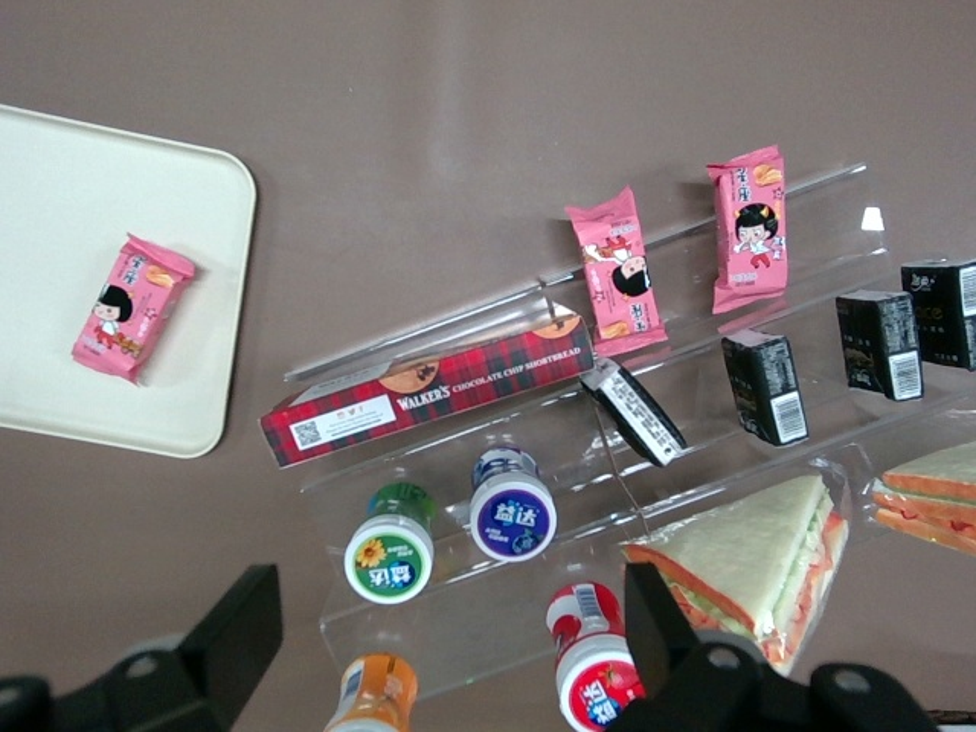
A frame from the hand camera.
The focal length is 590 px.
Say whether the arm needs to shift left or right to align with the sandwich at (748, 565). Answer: Right.
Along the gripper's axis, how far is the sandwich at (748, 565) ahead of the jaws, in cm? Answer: 15.9 cm.
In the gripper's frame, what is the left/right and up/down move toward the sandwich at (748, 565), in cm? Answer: Right 14.8 cm and down 7.7 cm.
